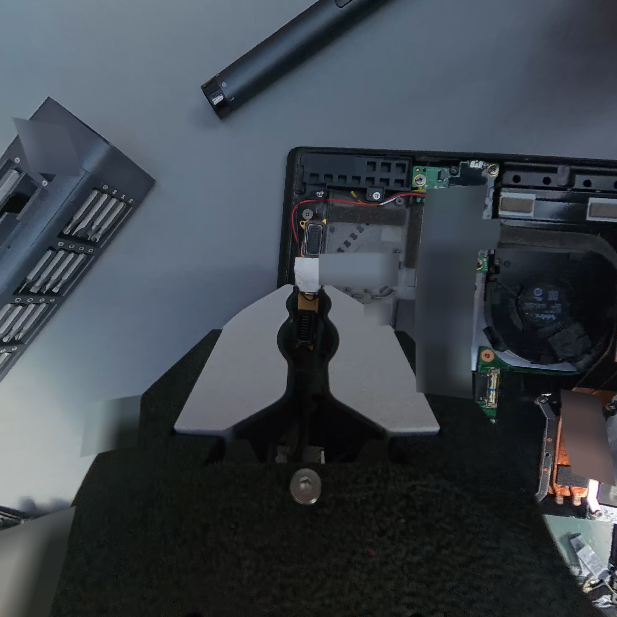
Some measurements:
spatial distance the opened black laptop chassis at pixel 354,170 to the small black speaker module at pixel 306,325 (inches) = 3.5
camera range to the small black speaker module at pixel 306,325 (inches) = 5.7
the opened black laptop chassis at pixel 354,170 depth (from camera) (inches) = 5.6
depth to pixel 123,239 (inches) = 6.2
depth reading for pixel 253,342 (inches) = 3.5
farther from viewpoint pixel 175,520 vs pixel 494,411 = pixel 494,411
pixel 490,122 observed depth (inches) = 5.8
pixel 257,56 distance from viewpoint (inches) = 5.4
